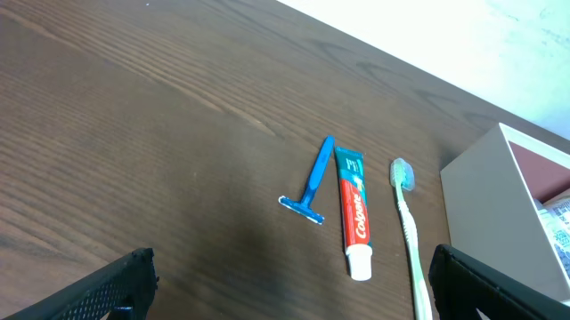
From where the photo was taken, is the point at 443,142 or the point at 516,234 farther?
the point at 443,142

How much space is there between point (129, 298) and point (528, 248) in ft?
0.866

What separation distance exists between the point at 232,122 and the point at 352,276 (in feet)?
0.622

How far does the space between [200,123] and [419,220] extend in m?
0.251

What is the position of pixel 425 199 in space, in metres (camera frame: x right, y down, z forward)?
(0.159, 0.045, 0.332)

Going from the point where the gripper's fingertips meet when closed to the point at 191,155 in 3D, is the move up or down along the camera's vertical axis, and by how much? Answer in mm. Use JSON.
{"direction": "up", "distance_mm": 39}

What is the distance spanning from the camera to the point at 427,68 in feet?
1.885

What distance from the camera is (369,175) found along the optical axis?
32.6 cm

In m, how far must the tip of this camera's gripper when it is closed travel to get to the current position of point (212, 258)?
0.136

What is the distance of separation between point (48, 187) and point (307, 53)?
0.374 metres

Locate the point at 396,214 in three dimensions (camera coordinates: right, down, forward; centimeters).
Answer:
(11.5, 5.7, 30.3)

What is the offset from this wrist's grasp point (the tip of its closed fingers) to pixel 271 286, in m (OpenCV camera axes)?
(-0.011, 0.060, 0.119)

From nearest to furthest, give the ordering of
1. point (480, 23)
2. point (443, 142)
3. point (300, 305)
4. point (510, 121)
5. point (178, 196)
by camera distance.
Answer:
1. point (300, 305)
2. point (178, 196)
3. point (443, 142)
4. point (480, 23)
5. point (510, 121)

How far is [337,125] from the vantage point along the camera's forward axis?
36.4 centimetres

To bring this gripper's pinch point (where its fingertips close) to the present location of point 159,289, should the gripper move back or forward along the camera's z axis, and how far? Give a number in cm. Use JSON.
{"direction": "forward", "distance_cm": 9.4}

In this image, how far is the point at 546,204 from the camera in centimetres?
33.6

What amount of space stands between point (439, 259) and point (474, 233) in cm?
23.8

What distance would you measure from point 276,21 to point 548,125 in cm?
59.7

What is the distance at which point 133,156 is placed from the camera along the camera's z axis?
0.243m

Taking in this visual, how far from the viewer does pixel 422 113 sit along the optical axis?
0.459 meters

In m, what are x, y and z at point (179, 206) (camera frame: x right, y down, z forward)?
(-0.086, 0.037, 0.230)

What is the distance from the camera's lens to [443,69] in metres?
0.567

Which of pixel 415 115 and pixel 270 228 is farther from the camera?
pixel 415 115

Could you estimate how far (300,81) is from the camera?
0.400 m

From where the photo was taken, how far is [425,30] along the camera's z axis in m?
0.526

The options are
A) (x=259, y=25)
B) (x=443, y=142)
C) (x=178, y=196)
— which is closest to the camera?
(x=178, y=196)
